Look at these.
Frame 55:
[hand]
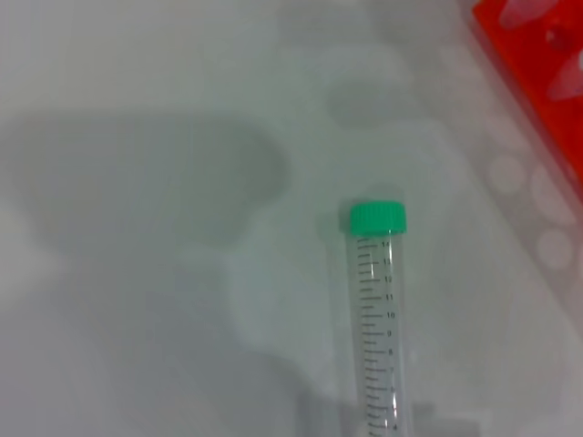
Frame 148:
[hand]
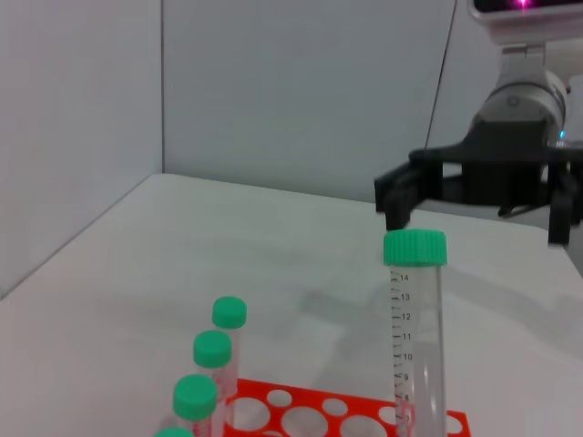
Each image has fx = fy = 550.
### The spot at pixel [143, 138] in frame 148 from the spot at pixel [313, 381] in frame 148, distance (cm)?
Around 46.2 cm.

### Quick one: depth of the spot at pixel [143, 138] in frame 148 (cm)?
I'd say 77.8 cm.

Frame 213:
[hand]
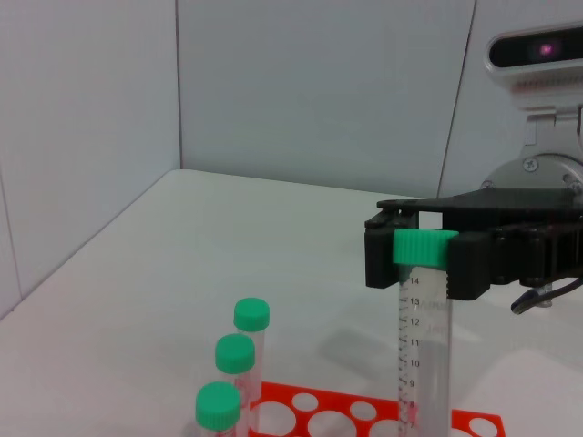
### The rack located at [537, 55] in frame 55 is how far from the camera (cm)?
Close to 24.1 cm.

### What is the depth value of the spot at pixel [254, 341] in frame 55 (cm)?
Estimated at 20.4 cm.

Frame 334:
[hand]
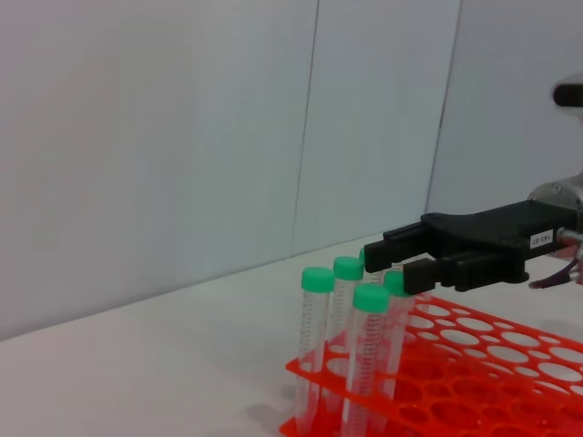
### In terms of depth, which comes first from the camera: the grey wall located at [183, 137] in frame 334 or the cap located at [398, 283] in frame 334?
Closer: the cap

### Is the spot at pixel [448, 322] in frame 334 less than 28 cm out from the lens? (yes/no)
no

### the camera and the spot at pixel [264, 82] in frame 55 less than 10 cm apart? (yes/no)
no

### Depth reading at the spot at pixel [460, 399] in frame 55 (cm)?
Roughly 21.7 cm.

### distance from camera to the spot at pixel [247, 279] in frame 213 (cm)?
The depth is 56.6 cm.

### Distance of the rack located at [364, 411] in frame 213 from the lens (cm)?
Estimated at 34.4 cm.

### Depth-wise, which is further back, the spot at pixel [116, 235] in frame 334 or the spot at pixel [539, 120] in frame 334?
Looks like the spot at pixel [539, 120] in frame 334.

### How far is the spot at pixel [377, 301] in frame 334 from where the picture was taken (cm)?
Roughly 32.2 cm from the viewpoint.

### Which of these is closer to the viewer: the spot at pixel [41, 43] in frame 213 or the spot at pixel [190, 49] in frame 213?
The spot at pixel [41, 43] in frame 213 is nearer.

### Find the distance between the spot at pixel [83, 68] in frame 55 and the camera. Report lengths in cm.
Close to 20.8 cm.

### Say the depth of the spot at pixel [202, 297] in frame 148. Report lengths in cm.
54.8 cm from the camera.

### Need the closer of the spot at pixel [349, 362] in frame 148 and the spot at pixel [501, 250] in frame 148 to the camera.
I'd say the spot at pixel [349, 362] in frame 148.

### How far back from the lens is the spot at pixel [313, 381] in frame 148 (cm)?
That's 45.6 cm.

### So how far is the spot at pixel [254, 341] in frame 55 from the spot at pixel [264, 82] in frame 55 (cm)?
approx 10.2 cm

